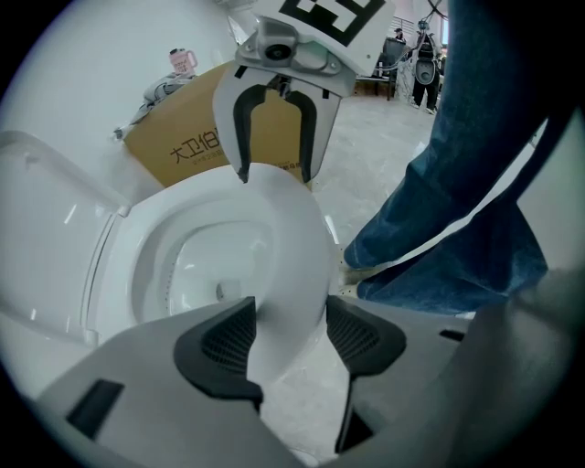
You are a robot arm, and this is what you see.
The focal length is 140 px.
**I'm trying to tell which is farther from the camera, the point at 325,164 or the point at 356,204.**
the point at 325,164

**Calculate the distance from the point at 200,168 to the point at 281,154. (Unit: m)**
about 0.382 meters

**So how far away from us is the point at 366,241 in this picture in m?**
about 0.373 meters

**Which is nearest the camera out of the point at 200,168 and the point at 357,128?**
the point at 200,168

